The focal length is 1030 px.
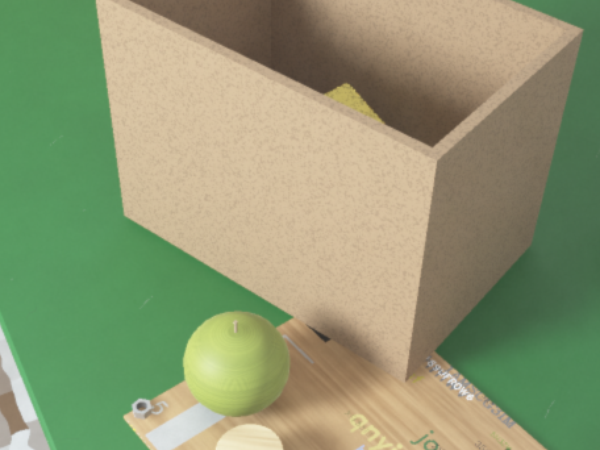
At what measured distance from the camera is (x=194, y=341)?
738 millimetres

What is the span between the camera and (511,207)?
2.650ft

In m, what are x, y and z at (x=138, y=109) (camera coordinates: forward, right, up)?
(0.819, -0.126, 0.090)

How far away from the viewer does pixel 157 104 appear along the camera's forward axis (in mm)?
799

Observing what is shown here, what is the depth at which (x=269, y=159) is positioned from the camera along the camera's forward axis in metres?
0.747

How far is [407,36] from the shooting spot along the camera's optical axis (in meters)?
0.858

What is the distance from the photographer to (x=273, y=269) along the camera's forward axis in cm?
81.9

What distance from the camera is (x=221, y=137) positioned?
76.9 centimetres

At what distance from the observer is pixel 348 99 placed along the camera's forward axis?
2.899 ft

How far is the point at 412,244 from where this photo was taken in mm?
696
